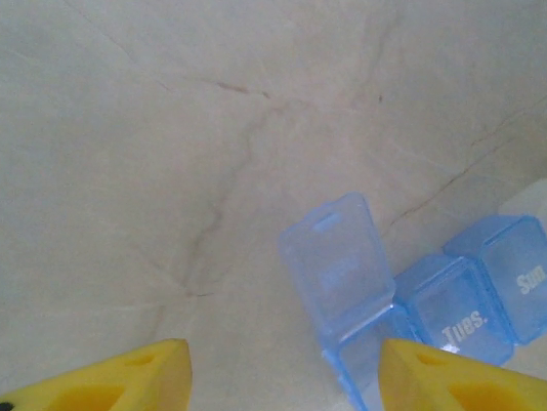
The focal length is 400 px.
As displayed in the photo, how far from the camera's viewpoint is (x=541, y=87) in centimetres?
16.1

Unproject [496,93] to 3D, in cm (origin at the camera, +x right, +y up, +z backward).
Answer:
(8.8, 4.4, -15.6)

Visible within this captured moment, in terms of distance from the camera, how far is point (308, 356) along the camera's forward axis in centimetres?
13.9

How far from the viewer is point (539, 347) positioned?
162 mm

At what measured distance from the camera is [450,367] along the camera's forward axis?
2.87 inches

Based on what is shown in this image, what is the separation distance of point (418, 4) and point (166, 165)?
11.0 centimetres

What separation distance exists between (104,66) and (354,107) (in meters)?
0.083

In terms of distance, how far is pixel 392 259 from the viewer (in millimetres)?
146

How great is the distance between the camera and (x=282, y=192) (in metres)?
0.137

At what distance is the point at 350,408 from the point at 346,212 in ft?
0.232

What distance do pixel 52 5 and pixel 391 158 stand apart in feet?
0.393

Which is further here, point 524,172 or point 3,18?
point 524,172

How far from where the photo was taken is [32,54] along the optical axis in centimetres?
12.0

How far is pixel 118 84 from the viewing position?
4.93 inches

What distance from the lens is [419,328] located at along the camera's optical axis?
0.408 feet

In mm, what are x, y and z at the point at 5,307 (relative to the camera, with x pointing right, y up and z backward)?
(-79, -30, -119)

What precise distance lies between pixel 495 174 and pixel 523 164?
1.5 centimetres

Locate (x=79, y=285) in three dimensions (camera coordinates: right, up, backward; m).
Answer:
(-0.059, -0.024, -0.123)

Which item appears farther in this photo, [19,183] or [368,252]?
[368,252]

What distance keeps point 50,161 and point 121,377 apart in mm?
77

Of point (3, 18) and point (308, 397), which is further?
point (308, 397)
